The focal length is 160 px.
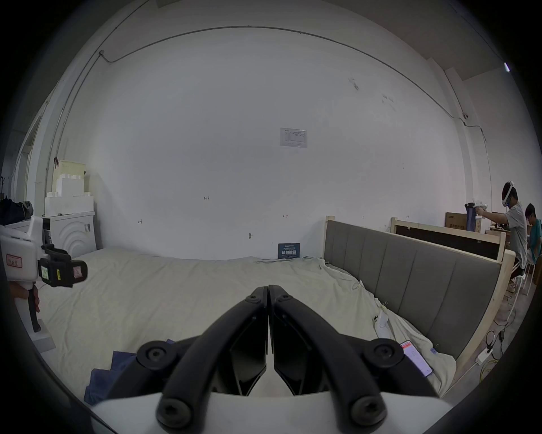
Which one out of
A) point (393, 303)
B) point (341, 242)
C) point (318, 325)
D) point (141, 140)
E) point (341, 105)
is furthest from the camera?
point (341, 105)

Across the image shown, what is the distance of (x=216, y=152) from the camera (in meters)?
1.12

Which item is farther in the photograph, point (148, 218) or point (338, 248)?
point (148, 218)

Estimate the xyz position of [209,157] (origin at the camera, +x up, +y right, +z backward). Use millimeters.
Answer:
(457, -471, -1116)

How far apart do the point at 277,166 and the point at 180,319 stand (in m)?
1.13

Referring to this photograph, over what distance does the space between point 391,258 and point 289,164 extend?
959 millimetres

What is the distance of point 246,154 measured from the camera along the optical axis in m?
1.15

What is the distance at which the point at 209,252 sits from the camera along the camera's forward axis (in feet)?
3.85

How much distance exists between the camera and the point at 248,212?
3.911 feet

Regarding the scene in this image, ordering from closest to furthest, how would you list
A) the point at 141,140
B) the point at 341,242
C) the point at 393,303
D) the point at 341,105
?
the point at 393,303, the point at 341,242, the point at 141,140, the point at 341,105

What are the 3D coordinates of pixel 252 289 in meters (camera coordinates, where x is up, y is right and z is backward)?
(-0.343, -0.092, -0.717)

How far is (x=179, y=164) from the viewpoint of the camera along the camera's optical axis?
3.564 feet

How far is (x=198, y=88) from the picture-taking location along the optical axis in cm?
102.7

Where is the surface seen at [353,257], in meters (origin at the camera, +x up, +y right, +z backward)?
(-0.215, 0.439, -0.769)

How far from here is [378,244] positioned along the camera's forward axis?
598mm

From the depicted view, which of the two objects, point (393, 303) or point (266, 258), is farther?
point (266, 258)

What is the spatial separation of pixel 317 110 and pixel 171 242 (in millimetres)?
1668

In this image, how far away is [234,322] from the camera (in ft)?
0.21

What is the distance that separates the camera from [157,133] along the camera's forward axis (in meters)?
1.02

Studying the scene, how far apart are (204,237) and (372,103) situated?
2.17 metres

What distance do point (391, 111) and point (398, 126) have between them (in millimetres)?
203

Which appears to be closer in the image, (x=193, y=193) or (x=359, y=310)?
(x=359, y=310)

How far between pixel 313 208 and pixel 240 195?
22.87 inches
